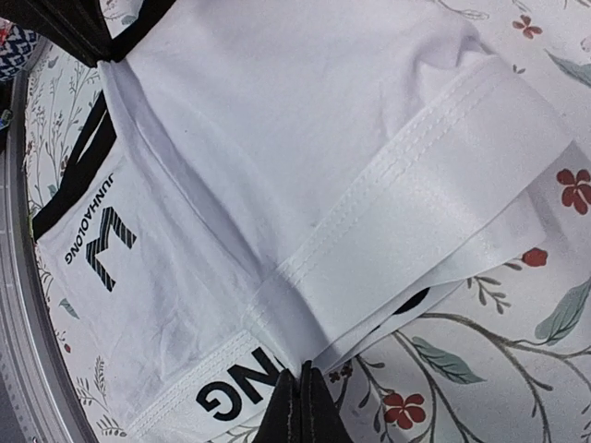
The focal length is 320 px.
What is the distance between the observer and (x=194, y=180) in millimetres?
119

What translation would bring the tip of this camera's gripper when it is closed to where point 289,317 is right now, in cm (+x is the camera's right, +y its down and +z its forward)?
(-0.4, -2.0, 0.5)

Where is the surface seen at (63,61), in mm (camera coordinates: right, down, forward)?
(-214, -145, 208)

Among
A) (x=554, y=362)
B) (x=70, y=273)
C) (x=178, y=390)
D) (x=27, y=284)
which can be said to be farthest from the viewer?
(x=27, y=284)

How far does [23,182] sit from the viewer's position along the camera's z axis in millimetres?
209

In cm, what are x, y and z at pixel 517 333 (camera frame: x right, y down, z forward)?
(7.1, 3.7, 8.0)

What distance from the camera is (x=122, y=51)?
143mm

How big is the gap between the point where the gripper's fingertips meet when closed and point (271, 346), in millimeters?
15

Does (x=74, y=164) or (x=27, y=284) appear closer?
(x=74, y=164)

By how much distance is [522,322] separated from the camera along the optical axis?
0.08m

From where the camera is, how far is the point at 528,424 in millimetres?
72

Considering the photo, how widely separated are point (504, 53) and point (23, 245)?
35.5 cm

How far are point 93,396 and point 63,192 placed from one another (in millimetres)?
125

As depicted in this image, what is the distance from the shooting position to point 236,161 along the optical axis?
11.4 cm

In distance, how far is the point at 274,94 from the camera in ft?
0.36

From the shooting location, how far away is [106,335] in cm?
13.2

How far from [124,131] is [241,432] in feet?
0.47

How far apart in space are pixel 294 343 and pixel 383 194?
5.5cm

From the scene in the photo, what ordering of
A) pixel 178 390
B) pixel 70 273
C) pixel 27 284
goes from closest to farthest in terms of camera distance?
pixel 178 390 → pixel 70 273 → pixel 27 284

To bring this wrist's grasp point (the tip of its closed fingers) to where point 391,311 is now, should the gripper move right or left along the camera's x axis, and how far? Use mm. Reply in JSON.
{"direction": "right", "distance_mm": 27}

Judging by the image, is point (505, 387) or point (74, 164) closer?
point (505, 387)

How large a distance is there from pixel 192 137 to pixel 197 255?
0.05 metres

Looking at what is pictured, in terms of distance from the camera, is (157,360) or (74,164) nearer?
(157,360)

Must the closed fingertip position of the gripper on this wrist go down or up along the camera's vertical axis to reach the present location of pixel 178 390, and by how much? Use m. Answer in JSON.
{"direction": "down", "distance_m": 0.019}

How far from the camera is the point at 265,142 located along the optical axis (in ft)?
0.36

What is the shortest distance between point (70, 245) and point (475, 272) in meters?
0.19

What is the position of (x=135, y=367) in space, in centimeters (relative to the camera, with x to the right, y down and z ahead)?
(-7.4, 6.8, 12.1)
